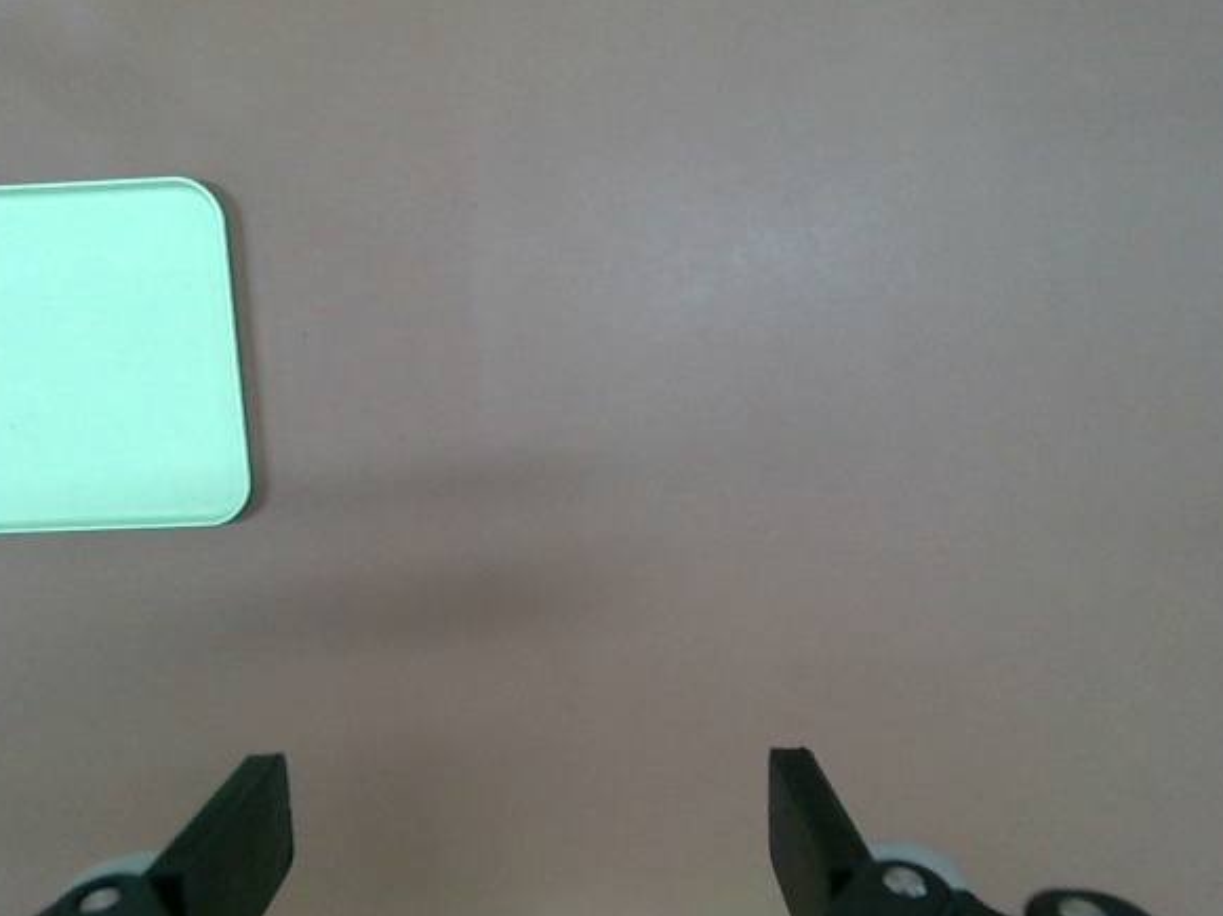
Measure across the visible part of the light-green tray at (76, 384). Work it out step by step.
Actual size ≈ 26.7 cm
Edges: (65, 184), (78, 529)
Apparent size = √((78 - 65)² + (529 - 184)²) = 345 px
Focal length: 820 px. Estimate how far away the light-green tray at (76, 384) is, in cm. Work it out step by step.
Depth = focal length · actual size / apparent size = 820 · 26.7 / 345 = 63.5 cm
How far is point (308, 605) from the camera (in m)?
0.658
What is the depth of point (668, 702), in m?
0.661
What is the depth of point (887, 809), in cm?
66.9
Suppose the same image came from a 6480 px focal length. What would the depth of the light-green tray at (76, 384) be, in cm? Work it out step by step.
Depth = focal length · actual size / apparent size = 6480 · 26.7 / 345 = 501.5 cm
